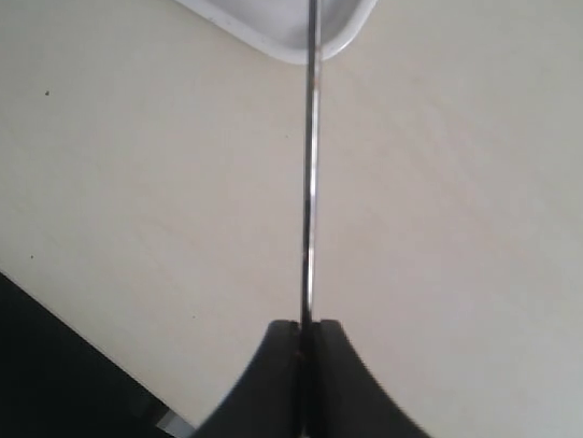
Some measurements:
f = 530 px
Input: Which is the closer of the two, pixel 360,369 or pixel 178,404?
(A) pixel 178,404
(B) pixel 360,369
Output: (B) pixel 360,369
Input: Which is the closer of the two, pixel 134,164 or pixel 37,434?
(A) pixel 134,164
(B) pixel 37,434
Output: (A) pixel 134,164
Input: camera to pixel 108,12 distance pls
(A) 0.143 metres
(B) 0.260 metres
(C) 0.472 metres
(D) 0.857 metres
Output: (B) 0.260 metres
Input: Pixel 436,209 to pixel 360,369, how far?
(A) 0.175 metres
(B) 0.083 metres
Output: (A) 0.175 metres
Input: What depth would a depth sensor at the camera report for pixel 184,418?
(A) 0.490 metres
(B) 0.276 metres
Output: (B) 0.276 metres
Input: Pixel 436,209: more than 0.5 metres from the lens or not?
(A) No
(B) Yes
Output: (A) No
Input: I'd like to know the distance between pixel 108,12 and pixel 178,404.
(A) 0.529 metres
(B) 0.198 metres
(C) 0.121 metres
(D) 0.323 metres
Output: (B) 0.198 metres
